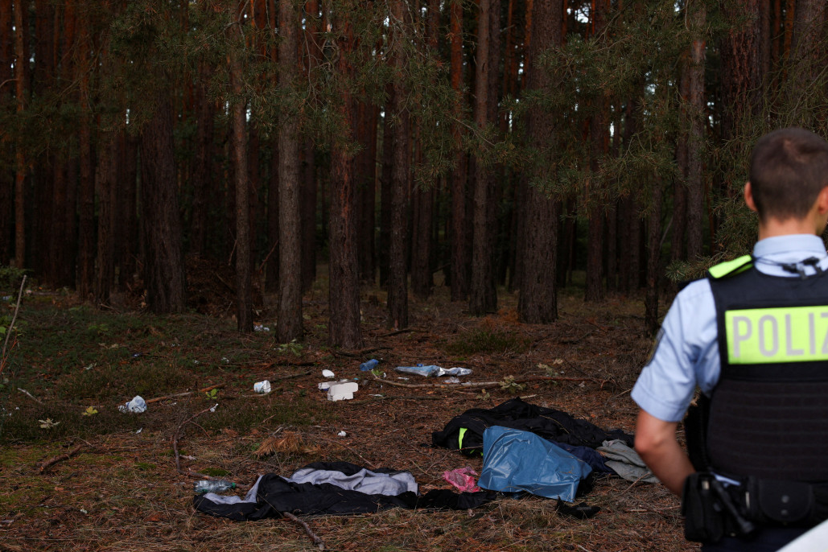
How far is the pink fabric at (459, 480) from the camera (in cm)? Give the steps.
Endpoints: (443, 479), (477, 479)
Real size ≈ 26.6 cm
Size in pixels = 477 - 443 = 34 px
Focal length ≈ 810 px
Distance from the camera = focal length × real size / size in pixels = 810 × 26.6 / 34 = 633.7 cm
